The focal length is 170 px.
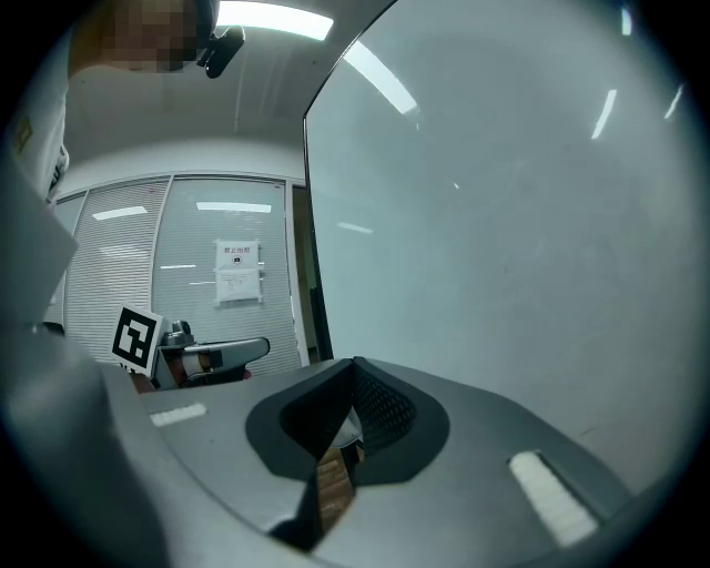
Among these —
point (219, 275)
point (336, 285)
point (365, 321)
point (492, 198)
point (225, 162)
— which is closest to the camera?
point (492, 198)

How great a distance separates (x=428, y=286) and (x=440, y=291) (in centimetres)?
1.3

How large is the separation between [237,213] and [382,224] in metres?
1.443

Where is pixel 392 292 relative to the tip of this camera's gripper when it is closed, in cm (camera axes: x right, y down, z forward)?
(4.8, -4.2, 7.7)

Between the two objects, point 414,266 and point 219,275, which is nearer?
point 414,266

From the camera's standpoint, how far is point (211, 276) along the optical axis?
3.171 ft

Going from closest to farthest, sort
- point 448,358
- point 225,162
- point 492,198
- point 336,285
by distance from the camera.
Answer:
point 492,198 < point 448,358 < point 336,285 < point 225,162

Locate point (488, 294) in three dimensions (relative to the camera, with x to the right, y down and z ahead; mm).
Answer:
(100, 9, 107)

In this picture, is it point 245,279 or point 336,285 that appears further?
point 245,279

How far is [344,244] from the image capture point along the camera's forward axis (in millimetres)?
251

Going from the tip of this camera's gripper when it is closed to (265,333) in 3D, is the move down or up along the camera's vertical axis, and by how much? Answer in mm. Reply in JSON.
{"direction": "down", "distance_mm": 313}

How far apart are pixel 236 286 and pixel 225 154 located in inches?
51.40

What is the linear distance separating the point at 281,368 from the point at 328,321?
109.5 cm

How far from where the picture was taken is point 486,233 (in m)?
0.105

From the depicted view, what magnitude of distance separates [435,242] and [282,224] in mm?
1443

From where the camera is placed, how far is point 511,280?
9.3cm

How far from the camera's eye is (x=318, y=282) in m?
0.322

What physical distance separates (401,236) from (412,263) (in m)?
0.031

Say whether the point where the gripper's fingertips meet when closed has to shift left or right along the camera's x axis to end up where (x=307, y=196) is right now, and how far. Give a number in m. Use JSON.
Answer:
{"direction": "left", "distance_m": 0.102}

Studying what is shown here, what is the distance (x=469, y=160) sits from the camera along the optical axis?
4.09 inches

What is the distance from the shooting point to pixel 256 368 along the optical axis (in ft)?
3.324

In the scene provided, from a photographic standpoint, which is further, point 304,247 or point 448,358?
point 304,247

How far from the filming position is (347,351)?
260 mm

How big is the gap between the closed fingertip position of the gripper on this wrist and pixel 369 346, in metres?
0.119

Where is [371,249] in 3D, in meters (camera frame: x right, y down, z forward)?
(0.020, -0.042, 0.207)

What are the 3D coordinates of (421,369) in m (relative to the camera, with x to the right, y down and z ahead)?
(0.068, 0.091, 0.156)

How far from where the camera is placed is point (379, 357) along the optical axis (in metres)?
0.203
